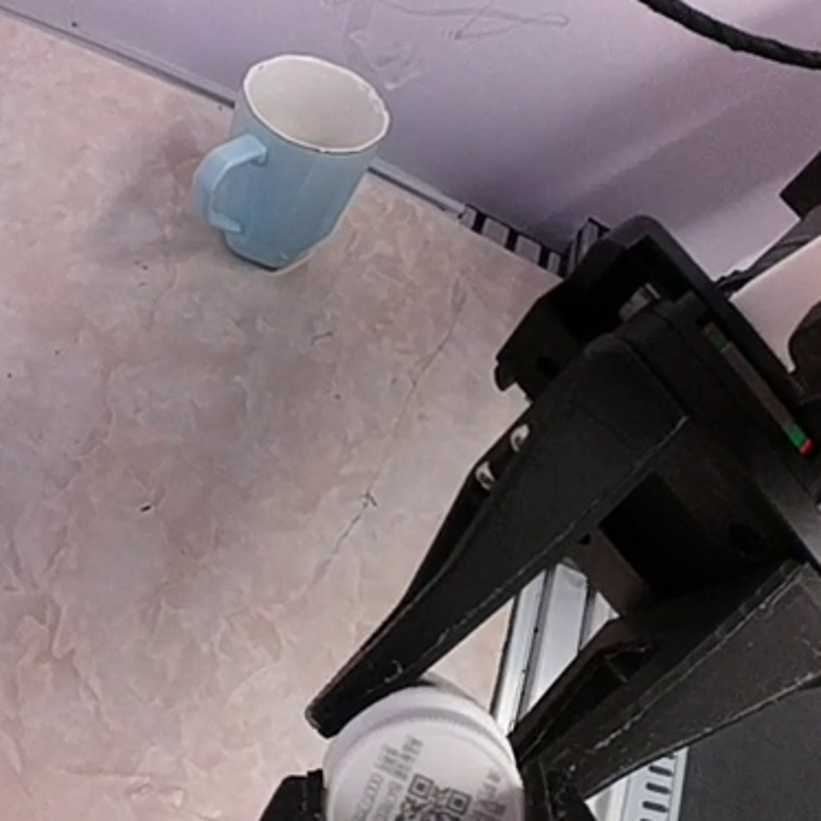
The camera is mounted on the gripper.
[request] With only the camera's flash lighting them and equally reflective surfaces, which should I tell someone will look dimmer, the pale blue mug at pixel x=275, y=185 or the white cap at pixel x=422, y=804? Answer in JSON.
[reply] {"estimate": "the pale blue mug"}
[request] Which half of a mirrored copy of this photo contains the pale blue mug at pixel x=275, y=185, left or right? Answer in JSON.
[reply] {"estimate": "right"}
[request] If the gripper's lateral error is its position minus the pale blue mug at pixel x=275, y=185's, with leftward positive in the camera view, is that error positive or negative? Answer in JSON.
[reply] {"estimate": "negative"}
